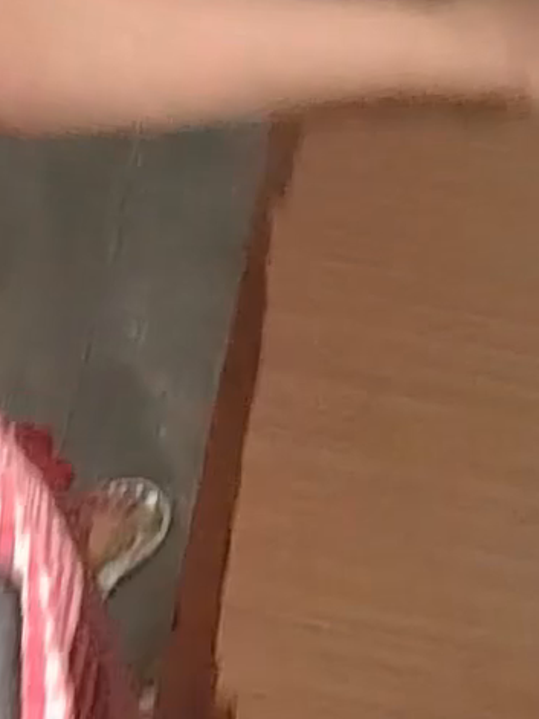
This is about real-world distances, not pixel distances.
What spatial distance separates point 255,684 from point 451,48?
27.7cm

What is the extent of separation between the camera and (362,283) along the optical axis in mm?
422

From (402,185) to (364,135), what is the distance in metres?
0.035

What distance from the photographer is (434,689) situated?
36.9cm

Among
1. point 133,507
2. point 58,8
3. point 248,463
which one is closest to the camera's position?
point 58,8

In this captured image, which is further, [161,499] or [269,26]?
[161,499]

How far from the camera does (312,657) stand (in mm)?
379

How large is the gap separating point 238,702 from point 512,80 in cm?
28.9

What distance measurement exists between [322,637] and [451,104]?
0.239 metres

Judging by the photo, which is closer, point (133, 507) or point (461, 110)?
point (461, 110)

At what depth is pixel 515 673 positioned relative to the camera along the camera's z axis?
1.210 ft

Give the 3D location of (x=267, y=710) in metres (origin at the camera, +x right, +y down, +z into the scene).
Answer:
(0.001, 0.128, 0.376)

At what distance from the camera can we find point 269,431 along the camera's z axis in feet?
1.332

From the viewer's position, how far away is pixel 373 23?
39.5cm

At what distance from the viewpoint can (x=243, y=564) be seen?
0.390 m

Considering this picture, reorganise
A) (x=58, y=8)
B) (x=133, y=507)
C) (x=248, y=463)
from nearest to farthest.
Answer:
1. (x=58, y=8)
2. (x=248, y=463)
3. (x=133, y=507)

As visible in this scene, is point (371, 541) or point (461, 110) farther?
point (461, 110)

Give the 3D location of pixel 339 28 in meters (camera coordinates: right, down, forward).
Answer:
(0.030, -0.144, 0.392)

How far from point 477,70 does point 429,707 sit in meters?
0.267

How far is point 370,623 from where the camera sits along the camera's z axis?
0.379 metres

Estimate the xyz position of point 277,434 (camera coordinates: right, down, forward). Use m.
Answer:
(0.004, 0.030, 0.406)

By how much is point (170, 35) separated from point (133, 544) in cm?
106.5

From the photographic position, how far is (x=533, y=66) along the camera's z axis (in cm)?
42.4
